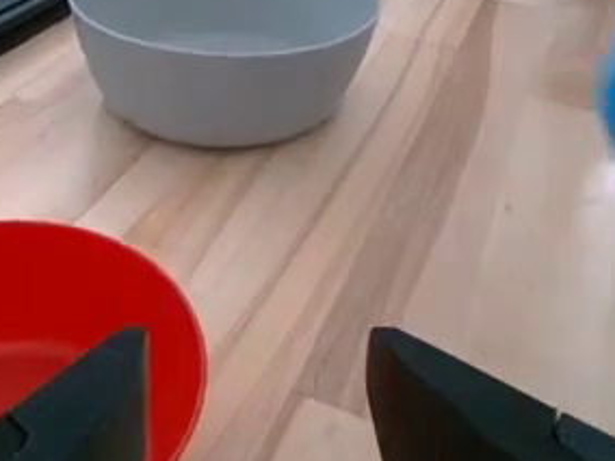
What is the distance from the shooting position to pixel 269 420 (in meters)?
0.236

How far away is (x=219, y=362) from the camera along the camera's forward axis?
25.2 centimetres

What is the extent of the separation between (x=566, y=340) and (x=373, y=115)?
179mm

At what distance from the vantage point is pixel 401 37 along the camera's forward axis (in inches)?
20.22

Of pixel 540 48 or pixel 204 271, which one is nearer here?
pixel 204 271

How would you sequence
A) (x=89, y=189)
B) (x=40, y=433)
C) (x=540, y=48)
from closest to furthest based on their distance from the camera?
1. (x=40, y=433)
2. (x=89, y=189)
3. (x=540, y=48)

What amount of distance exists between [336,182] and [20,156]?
160mm

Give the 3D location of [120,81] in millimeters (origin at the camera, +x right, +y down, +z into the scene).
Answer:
(-96, -76, 350)

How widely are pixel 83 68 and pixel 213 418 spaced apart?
0.276m

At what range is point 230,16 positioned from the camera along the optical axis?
467mm

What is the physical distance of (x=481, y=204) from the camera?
35.3 cm

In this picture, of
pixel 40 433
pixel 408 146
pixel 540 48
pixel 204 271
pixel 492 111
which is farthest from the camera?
pixel 540 48

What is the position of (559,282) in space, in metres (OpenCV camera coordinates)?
(0.104, 0.022, 0.313)

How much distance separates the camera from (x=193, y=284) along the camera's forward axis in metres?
0.282

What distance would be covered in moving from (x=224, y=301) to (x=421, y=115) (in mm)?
198

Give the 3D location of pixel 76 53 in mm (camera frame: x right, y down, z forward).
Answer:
(-150, -116, 442)

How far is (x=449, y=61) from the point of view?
490mm

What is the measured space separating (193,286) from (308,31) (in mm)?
230

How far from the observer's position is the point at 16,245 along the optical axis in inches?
8.51

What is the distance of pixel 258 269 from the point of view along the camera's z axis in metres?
0.294

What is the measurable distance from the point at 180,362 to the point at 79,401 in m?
0.122

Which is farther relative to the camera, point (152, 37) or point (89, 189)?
point (152, 37)

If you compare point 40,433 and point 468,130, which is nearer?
point 40,433
